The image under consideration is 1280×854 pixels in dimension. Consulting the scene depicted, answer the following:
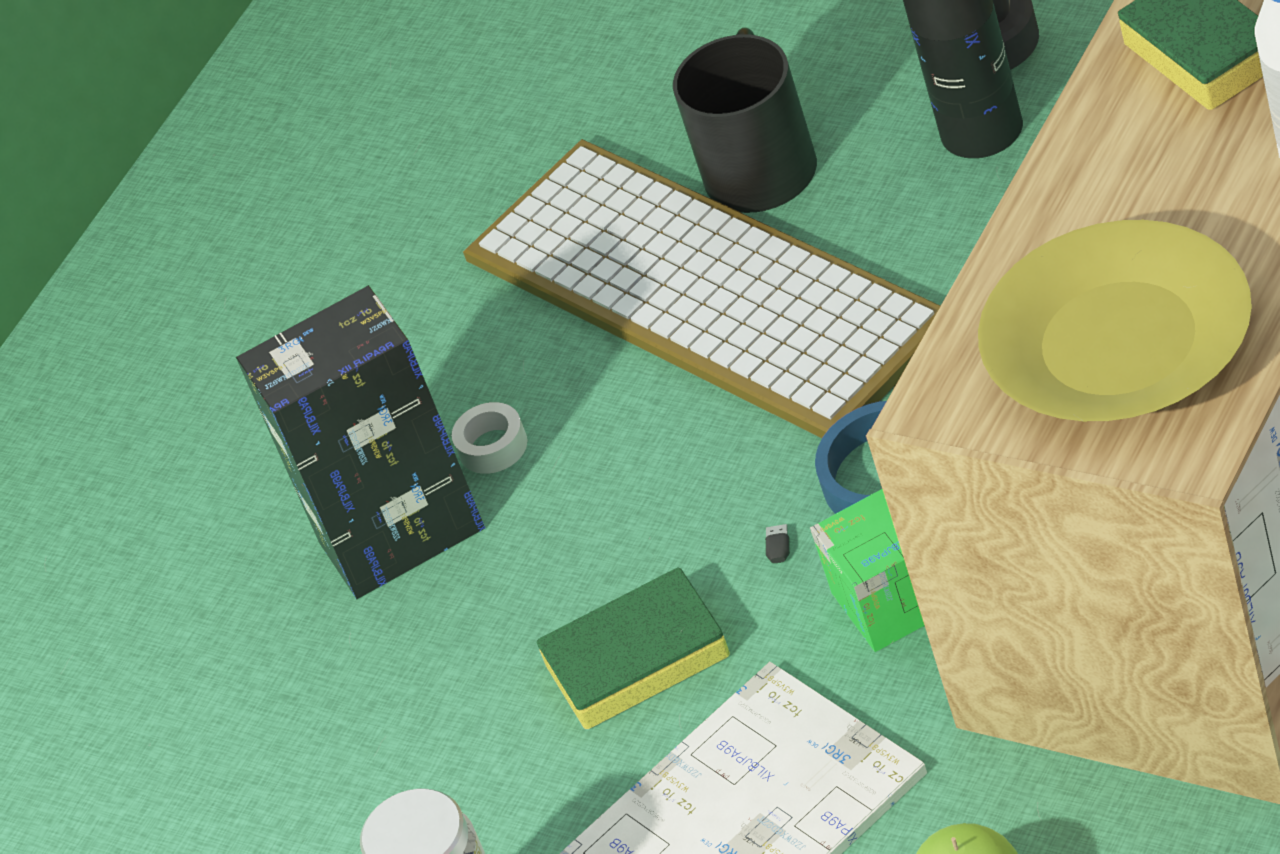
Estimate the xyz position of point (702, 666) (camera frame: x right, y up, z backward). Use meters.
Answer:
(0.041, -0.155, -2.922)

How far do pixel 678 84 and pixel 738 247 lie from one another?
12.4cm

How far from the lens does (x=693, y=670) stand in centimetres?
292.1

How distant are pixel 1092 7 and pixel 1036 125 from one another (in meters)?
0.123

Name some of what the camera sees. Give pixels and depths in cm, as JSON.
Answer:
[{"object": "plug", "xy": [777, 543], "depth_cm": 297.3}, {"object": "keyboard", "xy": [706, 288], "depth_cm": 314.1}]

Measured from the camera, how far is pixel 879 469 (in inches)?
104.97

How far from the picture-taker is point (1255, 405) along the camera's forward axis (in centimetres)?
258.8

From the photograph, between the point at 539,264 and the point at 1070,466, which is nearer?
the point at 1070,466

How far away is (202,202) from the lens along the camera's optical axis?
132.23 inches

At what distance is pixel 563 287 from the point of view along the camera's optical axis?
318.1 cm

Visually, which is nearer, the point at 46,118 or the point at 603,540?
the point at 603,540

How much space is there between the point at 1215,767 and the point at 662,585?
408 millimetres

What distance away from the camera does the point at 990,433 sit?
2.624 m

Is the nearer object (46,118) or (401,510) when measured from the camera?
(401,510)

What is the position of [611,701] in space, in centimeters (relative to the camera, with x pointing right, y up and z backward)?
(-1.8, -17.7, -290.7)

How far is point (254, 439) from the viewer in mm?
3174

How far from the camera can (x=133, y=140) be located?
3.402 m

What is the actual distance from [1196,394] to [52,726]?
86.5 cm
